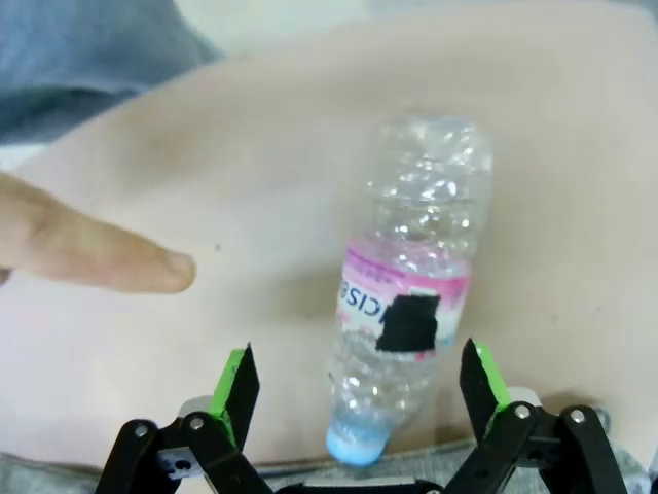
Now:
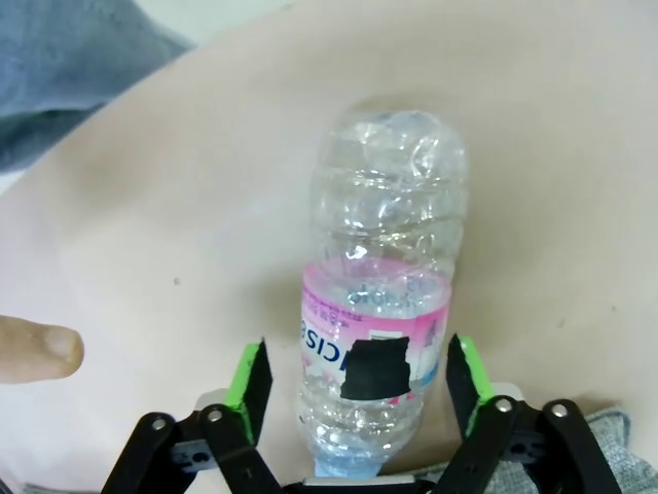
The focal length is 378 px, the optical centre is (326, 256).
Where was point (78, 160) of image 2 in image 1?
[130, 133]
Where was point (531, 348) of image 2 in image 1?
[525, 340]
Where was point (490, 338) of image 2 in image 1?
[491, 327]
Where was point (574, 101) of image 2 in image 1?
[574, 129]
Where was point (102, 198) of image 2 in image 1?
[150, 170]
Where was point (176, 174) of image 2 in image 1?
[228, 156]
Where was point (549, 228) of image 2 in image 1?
[547, 234]
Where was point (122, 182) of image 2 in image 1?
[174, 158]
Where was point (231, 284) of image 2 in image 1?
[267, 261]
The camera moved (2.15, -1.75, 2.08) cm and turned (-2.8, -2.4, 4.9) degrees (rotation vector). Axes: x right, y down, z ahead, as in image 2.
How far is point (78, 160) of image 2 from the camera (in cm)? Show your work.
In image 1: (130, 133)
Lens distortion: too large to triangulate
Depth: about 15.9 cm
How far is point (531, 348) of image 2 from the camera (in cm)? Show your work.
In image 1: (525, 340)
Lens distortion: too large to triangulate
Depth: about 16.4 cm
